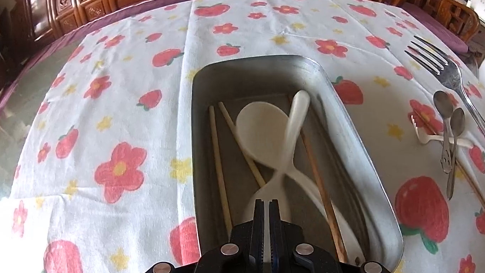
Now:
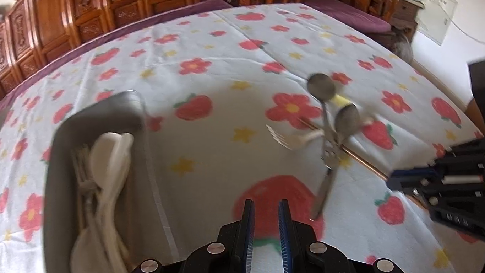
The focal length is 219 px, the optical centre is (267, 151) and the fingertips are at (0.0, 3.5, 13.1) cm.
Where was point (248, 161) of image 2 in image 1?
[402, 157]
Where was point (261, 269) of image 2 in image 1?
[412, 255]
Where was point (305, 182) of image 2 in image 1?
[439, 186]
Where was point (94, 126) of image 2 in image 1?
[239, 82]
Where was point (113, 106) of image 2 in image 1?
[274, 67]
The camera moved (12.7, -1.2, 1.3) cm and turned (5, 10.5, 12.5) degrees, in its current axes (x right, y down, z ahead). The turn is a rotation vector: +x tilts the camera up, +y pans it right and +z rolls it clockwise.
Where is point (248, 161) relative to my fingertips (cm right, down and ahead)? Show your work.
In image 1: (402, 157)
Lens distortion: too large to triangulate
Estimated depth ≈ 21.7 cm
Right of the camera = (x − centre x) × depth / focal length = (248 − 267) × 21.7 / 219 = -1.9 cm
Down from the camera = (y − centre y) × depth / focal length = (161 − 151) × 21.7 / 219 = 1.0 cm
From the fingertips = (right, down, depth) − fingertips = (-1.9, 1.0, 21.7) − (0.0, 3.5, 13.1) = (-1.9, -2.5, 8.6) cm
Between the fingers? no
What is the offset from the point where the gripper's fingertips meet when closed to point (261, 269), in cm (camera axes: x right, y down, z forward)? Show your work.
In image 1: (412, 255)
Lens distortion: too large to triangulate
Estimated depth ≈ 15.5 cm
Right of the camera ≈ -0.5 cm
Down from the camera ≈ 9.3 cm
From the fingertips = (right, down, depth) − fingertips = (-0.5, 9.3, 15.5) − (0.0, 3.5, 13.1) = (-0.5, 5.8, 2.4) cm
Between the fingers? no
